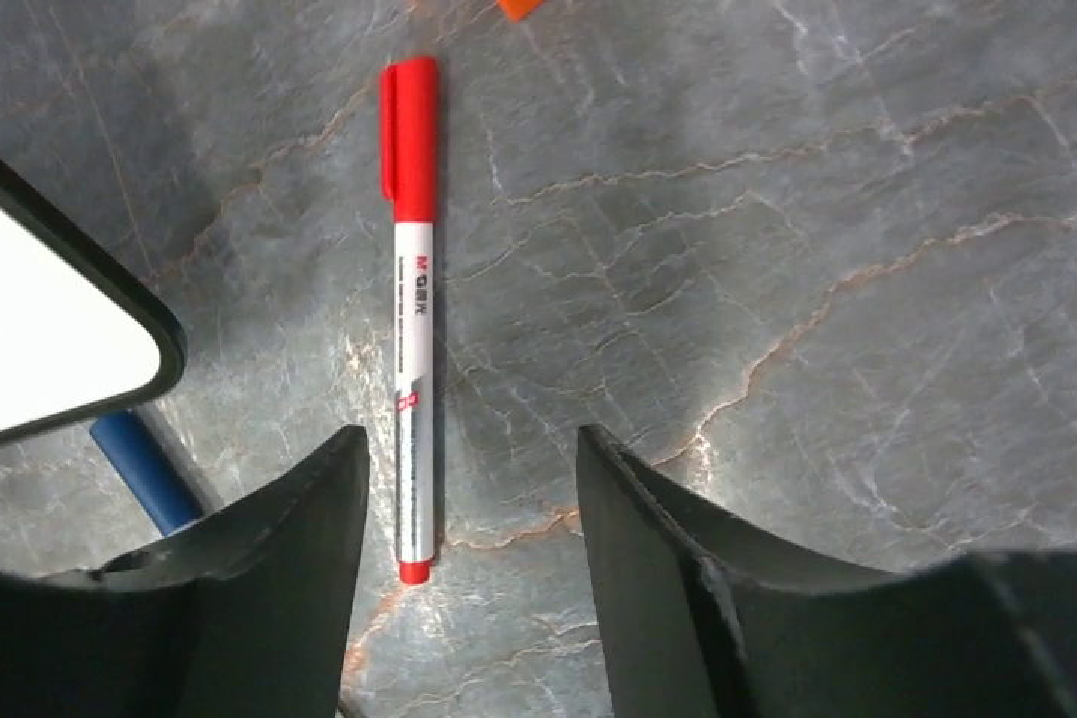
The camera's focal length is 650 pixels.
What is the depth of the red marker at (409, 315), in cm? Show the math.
True size: about 14.1 cm
Edges: (409, 59), (409, 583)
Apparent size = 583 - 59 = 524 px
Distance from the camera = focal length * true size / apparent size = 650 * 14.1 / 524 = 17.5 cm
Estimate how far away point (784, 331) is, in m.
0.16
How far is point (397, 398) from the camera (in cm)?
17.8
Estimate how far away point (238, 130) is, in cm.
18.2
